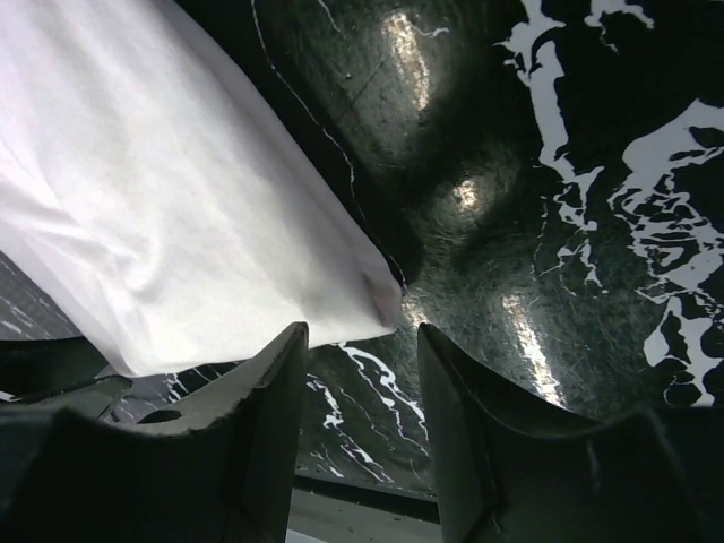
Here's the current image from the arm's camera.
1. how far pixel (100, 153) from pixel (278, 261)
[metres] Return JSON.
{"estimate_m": 0.066}
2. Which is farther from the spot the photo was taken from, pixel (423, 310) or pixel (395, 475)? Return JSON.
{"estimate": "pixel (395, 475)"}
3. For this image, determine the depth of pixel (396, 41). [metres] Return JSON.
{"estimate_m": 0.107}
